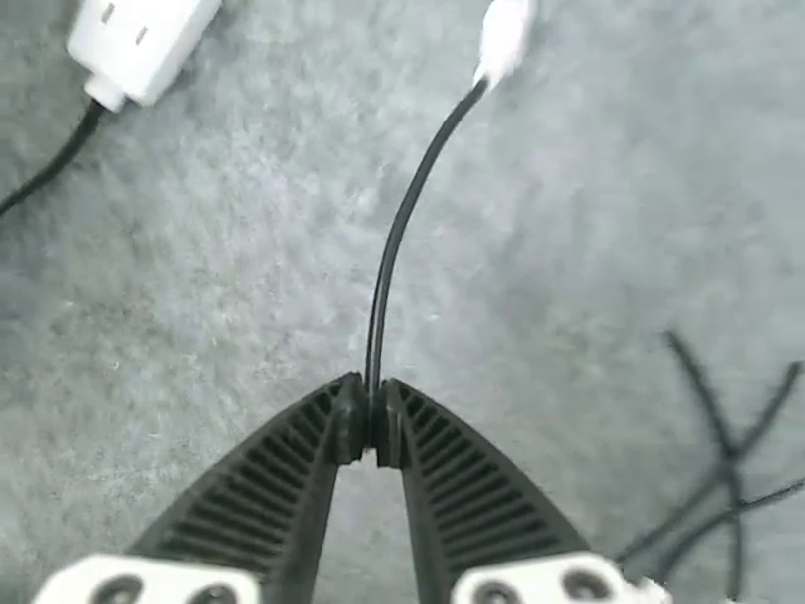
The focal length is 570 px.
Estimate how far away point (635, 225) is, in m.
0.247
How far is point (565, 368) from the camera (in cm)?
24.6
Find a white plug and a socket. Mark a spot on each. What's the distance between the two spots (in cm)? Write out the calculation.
White plug: pixel (505, 38), depth: about 23.3 cm
Socket: pixel (132, 38), depth: about 19.8 cm
Gap across the image: about 13.6 cm
Depth gap = 23.3 - 19.8 = 3.5 cm
Total distance = sqrt(gap across the image^2 + depth gap^2) = sqrt(13.6^2 + 3.5^2) = 14.0 cm
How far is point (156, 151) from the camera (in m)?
0.217
